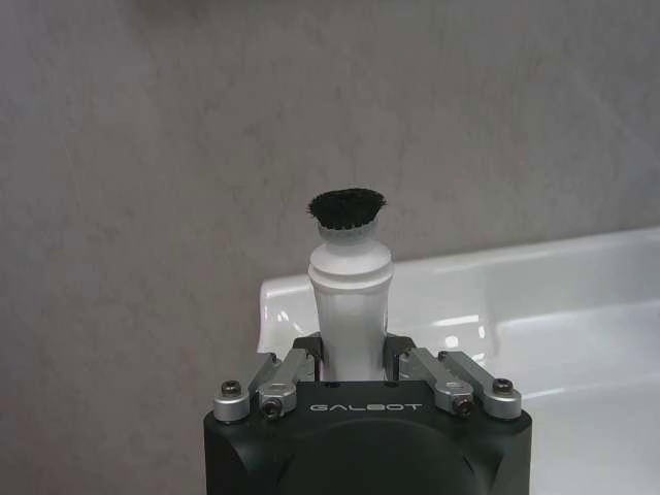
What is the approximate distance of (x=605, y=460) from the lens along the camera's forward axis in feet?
0.978

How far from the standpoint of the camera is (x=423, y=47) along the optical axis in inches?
12.97

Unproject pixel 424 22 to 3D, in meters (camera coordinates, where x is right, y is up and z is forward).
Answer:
(0.074, 0.185, 0.322)

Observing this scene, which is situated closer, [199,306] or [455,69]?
[455,69]

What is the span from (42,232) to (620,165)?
21.78 inches

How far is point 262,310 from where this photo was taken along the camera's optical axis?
15.13 inches

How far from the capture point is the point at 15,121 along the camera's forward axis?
13.87 inches

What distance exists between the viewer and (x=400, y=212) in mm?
387

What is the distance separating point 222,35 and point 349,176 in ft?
0.512

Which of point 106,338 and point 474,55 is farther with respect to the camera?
point 106,338

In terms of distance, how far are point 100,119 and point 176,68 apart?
0.083 meters

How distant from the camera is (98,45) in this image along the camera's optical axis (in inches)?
12.93

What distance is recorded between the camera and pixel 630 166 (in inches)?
14.59

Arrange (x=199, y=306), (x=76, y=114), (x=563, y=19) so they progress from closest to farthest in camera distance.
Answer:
(x=563, y=19)
(x=76, y=114)
(x=199, y=306)

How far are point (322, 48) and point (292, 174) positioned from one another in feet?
0.354

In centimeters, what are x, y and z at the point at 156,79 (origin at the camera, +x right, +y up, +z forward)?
(-14.7, 14.6, 33.9)

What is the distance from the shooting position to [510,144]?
14.23 inches
